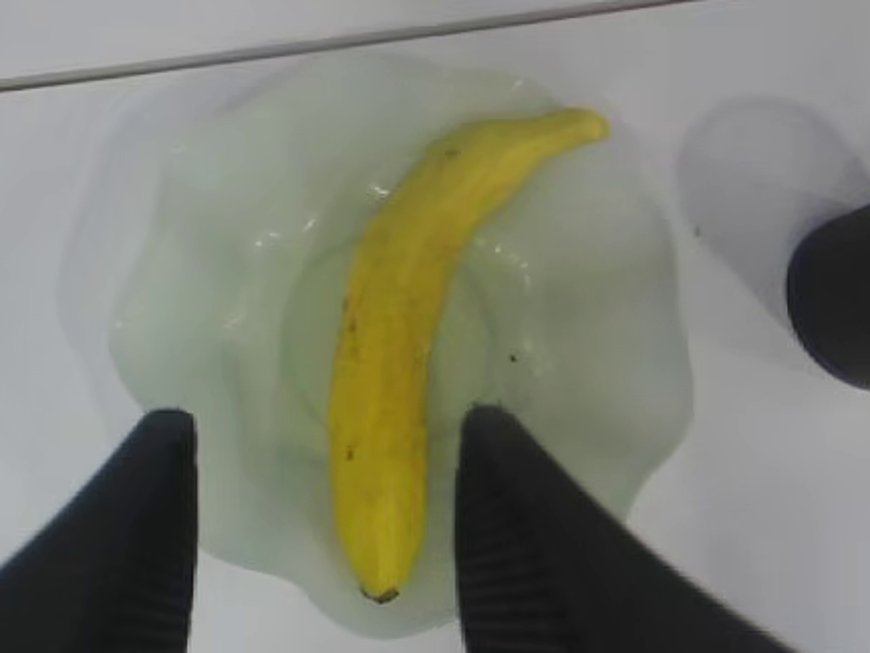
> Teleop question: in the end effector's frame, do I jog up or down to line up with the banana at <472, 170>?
Down.
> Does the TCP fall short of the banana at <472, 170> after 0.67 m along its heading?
Nope.
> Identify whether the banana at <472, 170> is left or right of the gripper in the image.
Right.
